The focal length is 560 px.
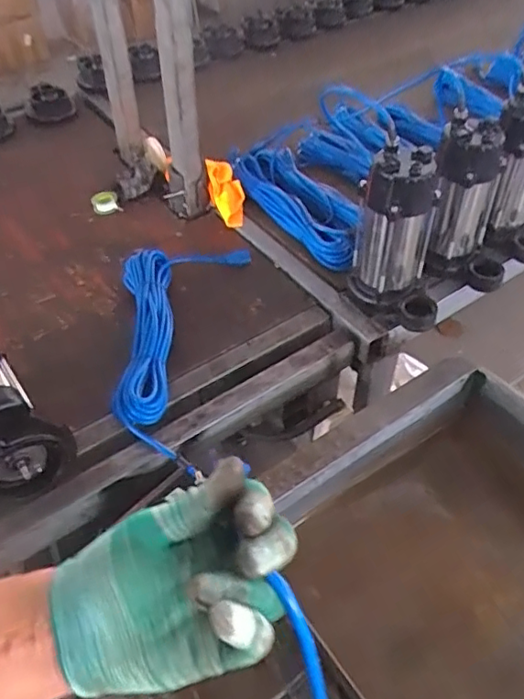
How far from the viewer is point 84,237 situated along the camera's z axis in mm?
1040

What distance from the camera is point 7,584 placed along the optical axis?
339mm

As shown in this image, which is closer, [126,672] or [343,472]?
[126,672]

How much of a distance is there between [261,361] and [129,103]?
0.74 m

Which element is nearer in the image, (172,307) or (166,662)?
(166,662)

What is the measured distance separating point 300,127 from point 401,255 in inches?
15.97

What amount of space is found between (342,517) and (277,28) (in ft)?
4.77

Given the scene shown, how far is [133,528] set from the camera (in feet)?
1.04

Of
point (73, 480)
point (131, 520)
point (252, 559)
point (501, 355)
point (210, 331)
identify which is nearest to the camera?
point (252, 559)

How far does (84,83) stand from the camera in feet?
4.40

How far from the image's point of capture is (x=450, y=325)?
1.88m

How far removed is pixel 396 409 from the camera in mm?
760

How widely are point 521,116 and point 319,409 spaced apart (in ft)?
1.76

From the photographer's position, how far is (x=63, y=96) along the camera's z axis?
1.30 m

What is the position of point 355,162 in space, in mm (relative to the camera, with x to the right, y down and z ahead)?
(191, -379, 1144)

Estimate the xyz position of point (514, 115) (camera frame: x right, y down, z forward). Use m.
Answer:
(0.377, -0.349, 0.840)

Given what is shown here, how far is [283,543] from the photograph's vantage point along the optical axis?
1.007ft

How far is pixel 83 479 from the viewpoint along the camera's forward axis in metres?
0.72

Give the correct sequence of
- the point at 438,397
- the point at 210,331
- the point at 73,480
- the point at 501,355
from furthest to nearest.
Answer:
the point at 501,355 > the point at 210,331 > the point at 438,397 > the point at 73,480

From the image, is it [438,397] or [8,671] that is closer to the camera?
[8,671]

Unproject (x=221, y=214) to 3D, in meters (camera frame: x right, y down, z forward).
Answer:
(-0.078, -0.257, 1.071)

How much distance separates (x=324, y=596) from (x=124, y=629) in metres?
0.49

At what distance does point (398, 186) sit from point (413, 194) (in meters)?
0.02
